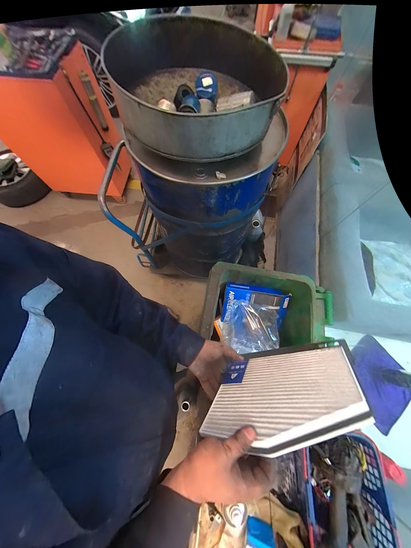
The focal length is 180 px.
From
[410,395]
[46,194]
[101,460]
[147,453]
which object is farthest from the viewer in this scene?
[46,194]

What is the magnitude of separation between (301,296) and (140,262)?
1.05 m

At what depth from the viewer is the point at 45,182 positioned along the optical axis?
1.68 meters

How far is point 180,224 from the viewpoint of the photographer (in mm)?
738

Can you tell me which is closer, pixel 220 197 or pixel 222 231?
pixel 220 197

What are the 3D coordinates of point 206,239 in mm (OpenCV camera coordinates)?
(3, -161, 824)

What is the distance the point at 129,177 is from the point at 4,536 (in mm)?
2018

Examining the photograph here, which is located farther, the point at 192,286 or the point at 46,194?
the point at 46,194

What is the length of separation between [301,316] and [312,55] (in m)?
1.48

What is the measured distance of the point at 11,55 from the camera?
1.26 metres

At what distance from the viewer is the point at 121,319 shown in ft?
1.19

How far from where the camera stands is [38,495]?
120 mm

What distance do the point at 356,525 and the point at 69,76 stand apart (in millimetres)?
2552

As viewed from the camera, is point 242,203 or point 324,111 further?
point 324,111

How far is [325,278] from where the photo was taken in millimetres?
917

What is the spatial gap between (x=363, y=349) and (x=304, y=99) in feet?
5.40

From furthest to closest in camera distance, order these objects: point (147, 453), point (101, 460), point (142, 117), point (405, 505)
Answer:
point (405, 505)
point (142, 117)
point (147, 453)
point (101, 460)

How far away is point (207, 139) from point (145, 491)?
2.162 ft

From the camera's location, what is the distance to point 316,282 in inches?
36.66

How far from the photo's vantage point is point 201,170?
54.2cm

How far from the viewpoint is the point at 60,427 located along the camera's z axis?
165 mm

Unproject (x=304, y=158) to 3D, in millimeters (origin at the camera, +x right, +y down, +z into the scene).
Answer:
(762, -894, 1355)

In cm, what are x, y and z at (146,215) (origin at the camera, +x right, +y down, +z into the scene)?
(-34.6, -34.6, 103.7)
